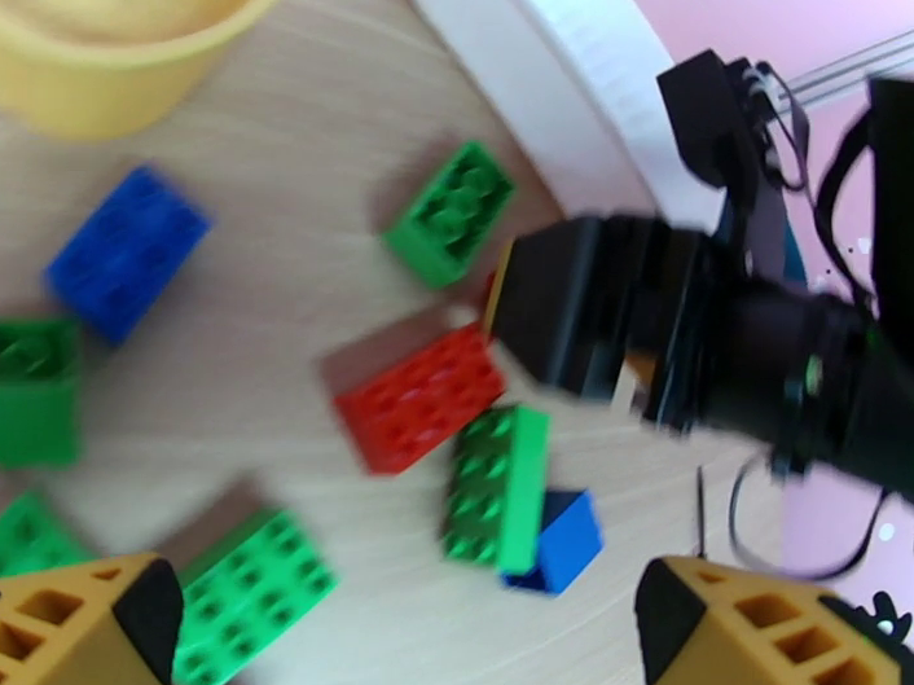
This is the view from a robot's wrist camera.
**Question:** With pixel x growing to the right, is the x of the blue cube at pixel (132, 246) minus the x of the red lego at pixel (408, 409) negative or positive?
**Answer:** negative

**Question:** Suppose a calibration error shifted a marker from the blue cube at pixel (132, 246) to the red lego at pixel (408, 409). In which direction is the shift, left or right?
**Answer:** right

**Question:** If you slide a card upward over the picture from the bottom, which of the blue cube at pixel (132, 246) or the red lego at pixel (408, 409) disappears later?
**Answer:** the blue cube

